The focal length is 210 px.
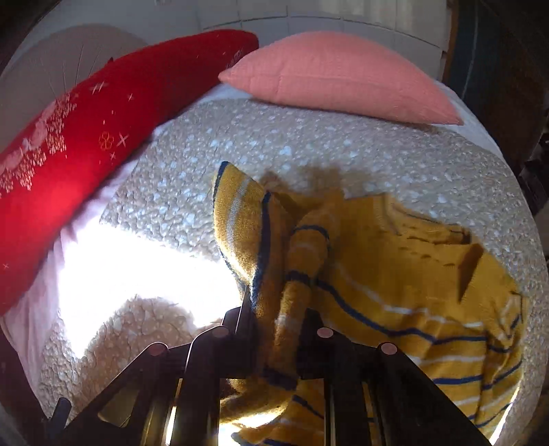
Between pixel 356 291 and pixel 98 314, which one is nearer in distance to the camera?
pixel 356 291

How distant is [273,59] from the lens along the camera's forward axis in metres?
0.246

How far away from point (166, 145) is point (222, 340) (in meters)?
0.341

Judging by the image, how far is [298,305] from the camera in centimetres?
9.7

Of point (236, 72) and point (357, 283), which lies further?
point (236, 72)

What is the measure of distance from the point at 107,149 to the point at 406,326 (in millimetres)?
467

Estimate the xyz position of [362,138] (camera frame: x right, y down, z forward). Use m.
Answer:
(0.135, -0.145, 0.269)

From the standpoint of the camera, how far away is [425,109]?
0.732ft

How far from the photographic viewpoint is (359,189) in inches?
8.69

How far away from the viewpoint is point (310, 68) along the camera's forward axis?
9.59 inches

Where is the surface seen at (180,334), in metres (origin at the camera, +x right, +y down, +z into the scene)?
(-0.081, 0.088, 0.162)

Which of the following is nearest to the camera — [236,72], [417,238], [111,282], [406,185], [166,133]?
[417,238]

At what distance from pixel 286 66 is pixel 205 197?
24.1 centimetres

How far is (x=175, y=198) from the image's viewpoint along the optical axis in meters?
0.245

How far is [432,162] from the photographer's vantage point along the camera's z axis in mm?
239

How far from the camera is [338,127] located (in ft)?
0.947

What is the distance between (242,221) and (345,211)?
103 mm

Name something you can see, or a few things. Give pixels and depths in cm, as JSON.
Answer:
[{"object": "quilted bed cover", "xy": [308, 147], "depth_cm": 26.3}]
